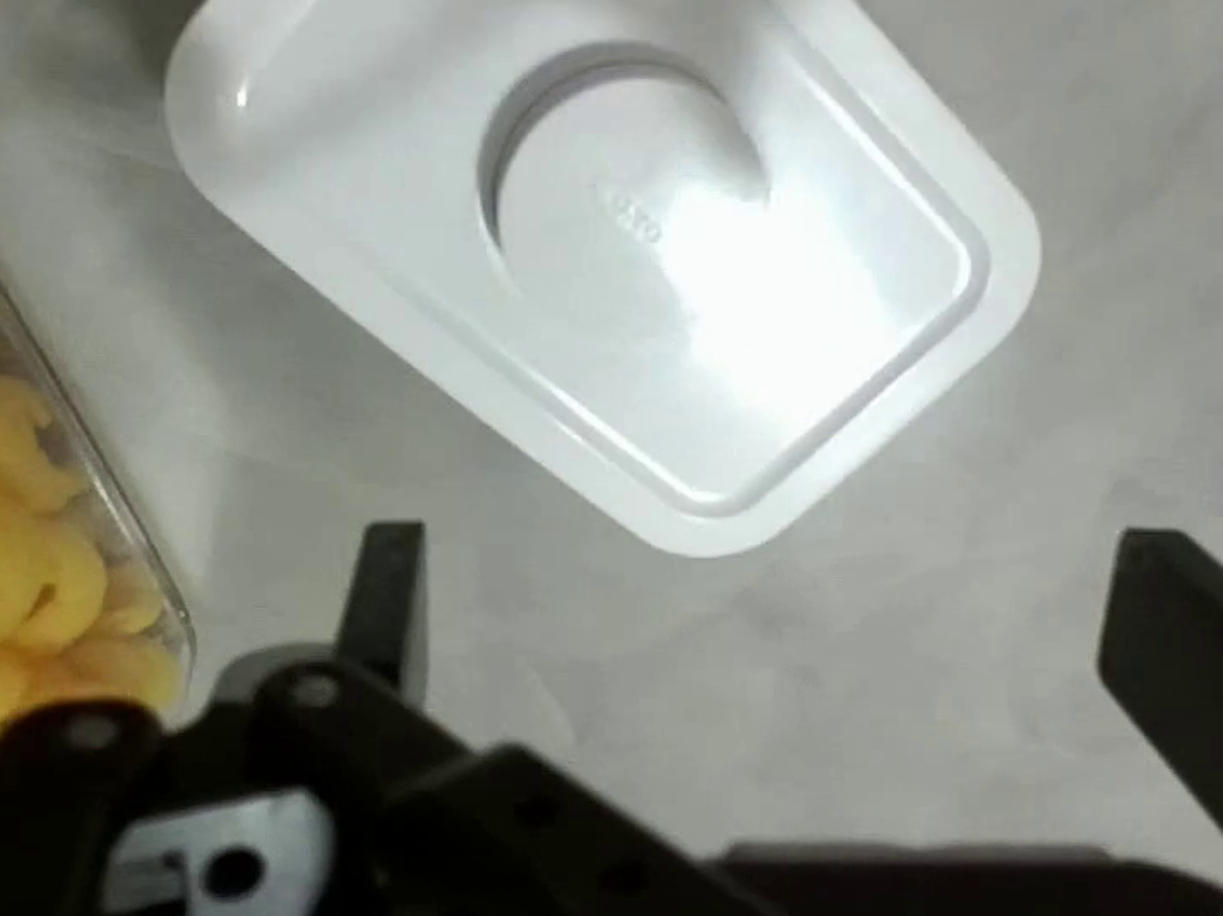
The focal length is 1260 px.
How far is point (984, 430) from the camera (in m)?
0.313
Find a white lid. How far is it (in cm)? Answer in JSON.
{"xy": [552, 110], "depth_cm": 26.6}
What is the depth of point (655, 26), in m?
0.259
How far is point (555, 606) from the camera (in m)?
0.329
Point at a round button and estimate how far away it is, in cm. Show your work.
Pixel: (629, 153)
Edges: (549, 307), (696, 79)
Size in pixels = √((696 - 549)² + (307 - 79)²) = 271 px
Actual size ≈ 5.9 cm
Distance from the camera = focal length · actual size / size in pixels = 1260 · 5.9 / 271 = 27.4 cm
